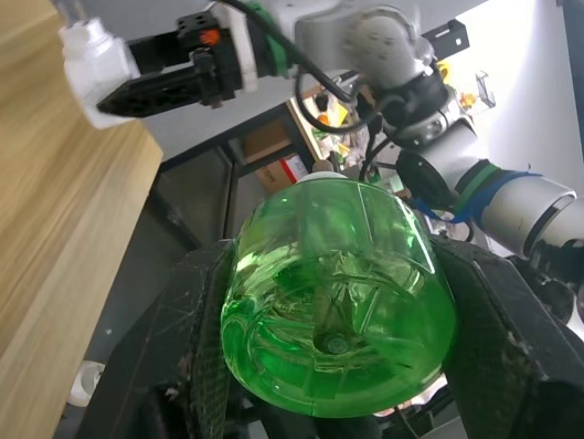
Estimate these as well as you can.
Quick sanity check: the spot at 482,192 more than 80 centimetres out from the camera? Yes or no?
No

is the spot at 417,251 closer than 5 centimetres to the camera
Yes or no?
No

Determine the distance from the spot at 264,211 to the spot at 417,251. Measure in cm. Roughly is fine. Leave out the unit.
3

